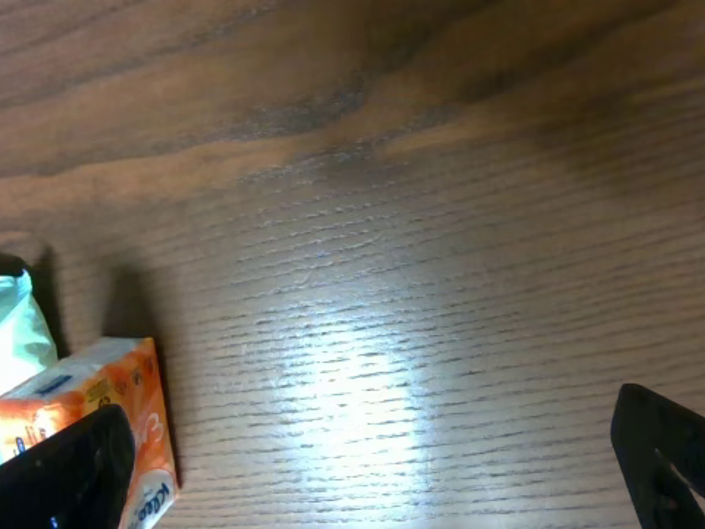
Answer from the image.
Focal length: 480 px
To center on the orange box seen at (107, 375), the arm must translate left.
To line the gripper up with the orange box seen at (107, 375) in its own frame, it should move 84 millimetres left and 28 millimetres down.
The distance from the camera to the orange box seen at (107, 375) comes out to 157 millimetres.
